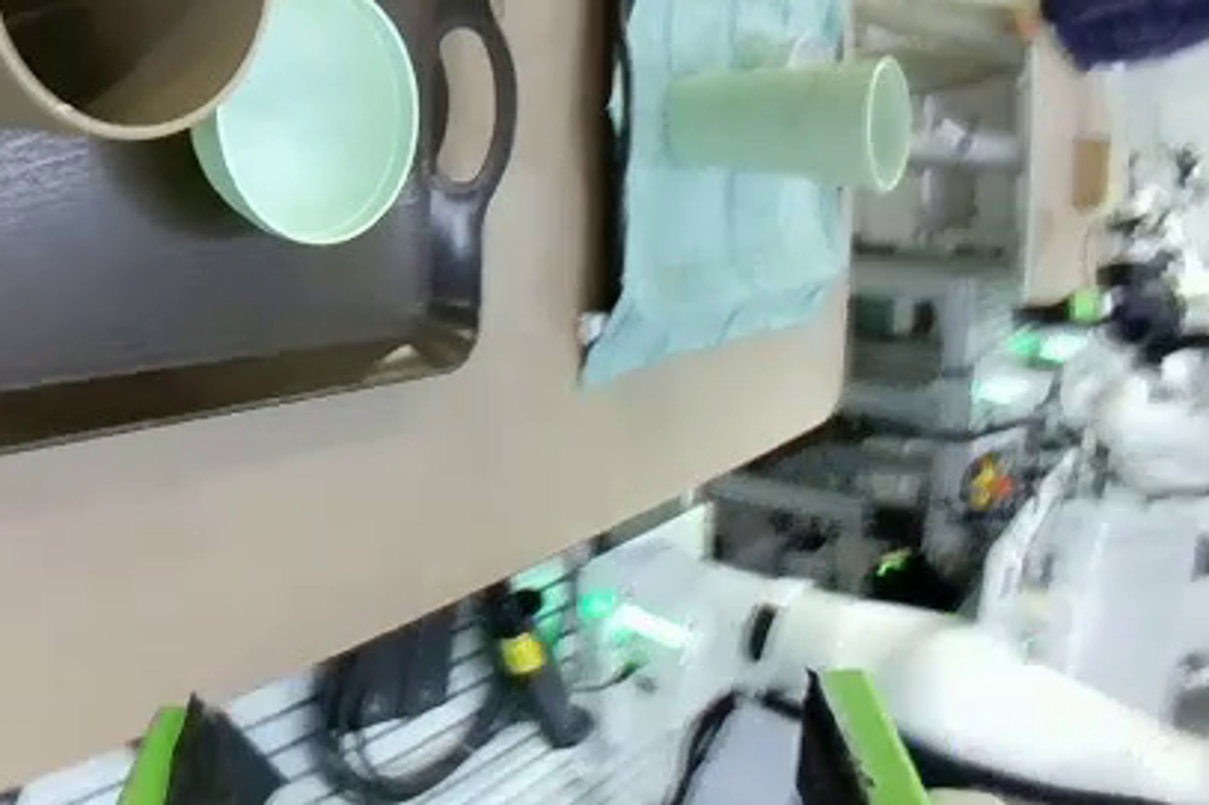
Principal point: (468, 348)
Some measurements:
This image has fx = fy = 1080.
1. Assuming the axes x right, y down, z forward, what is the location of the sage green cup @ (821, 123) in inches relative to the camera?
(8.9, -5.7, 25.9)
